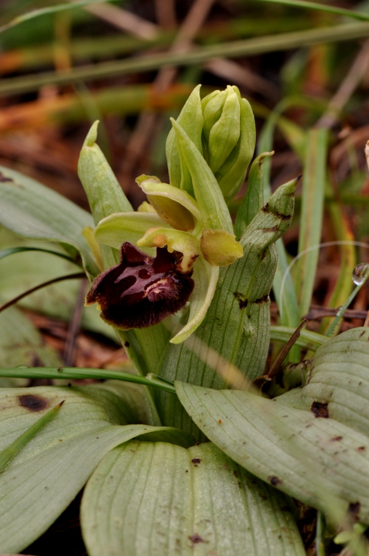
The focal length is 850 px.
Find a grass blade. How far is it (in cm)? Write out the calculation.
Location: (311, 216)
Edge pixels: (302, 316), (318, 129)
Apparent size = sqrt((318 - 302)^2 + (316 - 129)^2) = 188 px
Physical size ≈ 2.9 cm
Depth = focal length * physical size / apparent size = 850 * 2.9 / 188 = 13.1 cm
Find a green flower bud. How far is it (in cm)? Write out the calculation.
Location: (228, 137)
Edge pixels: (226, 87), (230, 197)
Apparent size = sqrt((230 - 226)^2 + (197 - 87)^2) = 110 px
Physical size ≈ 1.3 cm
Depth = focal length * physical size / apparent size = 850 * 1.3 / 110 = 10.0 cm
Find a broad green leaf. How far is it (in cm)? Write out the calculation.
Location: (232, 316)
Edge pixels: (180, 427), (295, 180)
Apparent size = sqrt((295 - 180)^2 + (427 - 180)^2) = 272 px
Physical size ≈ 3.3 cm
Depth = focal length * physical size / apparent size = 850 * 3.3 / 272 = 10.3 cm
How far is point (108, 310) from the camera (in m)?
0.10
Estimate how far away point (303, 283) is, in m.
0.12
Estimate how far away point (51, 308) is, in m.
0.15
